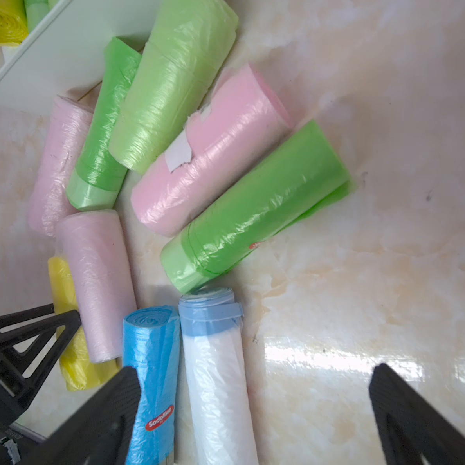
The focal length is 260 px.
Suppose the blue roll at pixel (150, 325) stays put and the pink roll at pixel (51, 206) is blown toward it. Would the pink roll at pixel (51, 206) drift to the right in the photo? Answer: yes
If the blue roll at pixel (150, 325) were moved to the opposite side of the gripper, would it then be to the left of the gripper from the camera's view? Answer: no
